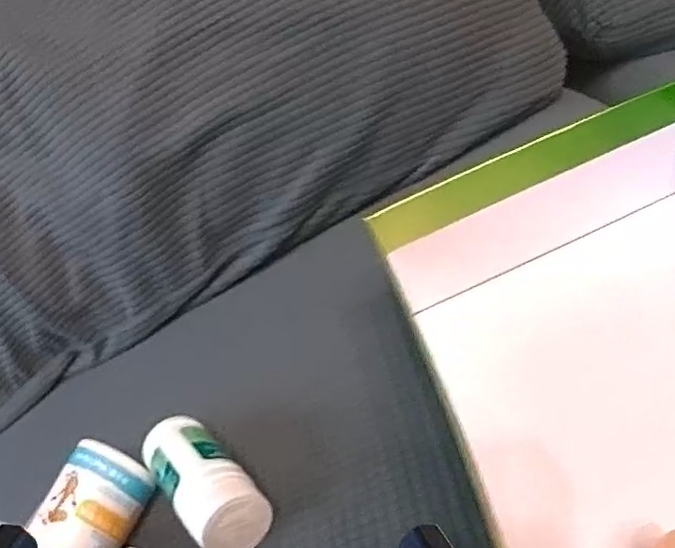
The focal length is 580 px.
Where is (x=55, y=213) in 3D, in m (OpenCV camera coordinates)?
(-0.204, -0.051, 0.393)

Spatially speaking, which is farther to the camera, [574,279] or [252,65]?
[252,65]

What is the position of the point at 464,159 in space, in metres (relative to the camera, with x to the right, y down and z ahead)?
(0.099, -0.089, 0.434)

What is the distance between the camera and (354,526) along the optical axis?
23.4 centimetres

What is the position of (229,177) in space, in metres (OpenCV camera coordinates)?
(-0.074, -0.069, 0.401)

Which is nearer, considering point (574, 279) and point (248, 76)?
point (574, 279)

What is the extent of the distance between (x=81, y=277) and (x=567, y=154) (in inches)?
13.74

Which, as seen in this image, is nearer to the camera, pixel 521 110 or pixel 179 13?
pixel 179 13

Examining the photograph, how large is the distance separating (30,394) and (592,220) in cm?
46.7

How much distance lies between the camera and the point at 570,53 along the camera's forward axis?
457 mm

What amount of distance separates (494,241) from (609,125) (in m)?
0.09

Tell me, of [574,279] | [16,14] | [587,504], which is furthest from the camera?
[16,14]

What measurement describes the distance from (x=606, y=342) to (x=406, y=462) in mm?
109

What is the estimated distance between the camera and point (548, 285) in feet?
0.95

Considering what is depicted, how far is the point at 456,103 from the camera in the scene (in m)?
0.41

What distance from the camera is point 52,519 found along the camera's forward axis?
250 millimetres

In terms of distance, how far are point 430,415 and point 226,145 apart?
9.07 inches

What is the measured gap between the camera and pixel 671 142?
0.924 feet

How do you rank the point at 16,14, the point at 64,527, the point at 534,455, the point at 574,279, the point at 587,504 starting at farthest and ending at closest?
the point at 16,14 → the point at 574,279 → the point at 64,527 → the point at 534,455 → the point at 587,504

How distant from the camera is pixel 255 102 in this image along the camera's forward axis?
0.38 metres

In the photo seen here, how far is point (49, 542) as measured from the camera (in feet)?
0.80

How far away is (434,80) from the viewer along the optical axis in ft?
1.31

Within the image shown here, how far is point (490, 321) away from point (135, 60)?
0.28 m
